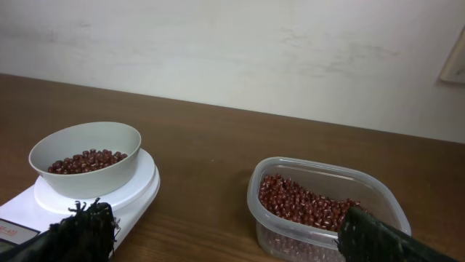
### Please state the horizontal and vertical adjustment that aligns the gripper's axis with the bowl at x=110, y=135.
Aligning the claw with the bowl at x=110, y=135 in the gripper's own frame takes 17.5 centimetres left and 7.7 centimetres down.

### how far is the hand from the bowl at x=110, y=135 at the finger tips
I estimate 30.3 centimetres.

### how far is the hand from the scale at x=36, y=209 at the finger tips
I estimate 29.2 centimetres.

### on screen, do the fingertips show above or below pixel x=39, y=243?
In the photo, the fingertips are above pixel x=39, y=243.

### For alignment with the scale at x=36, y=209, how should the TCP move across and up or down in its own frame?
The gripper should go 22.7 centimetres left and 12.6 centimetres down.

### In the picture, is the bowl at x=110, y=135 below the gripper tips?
No.

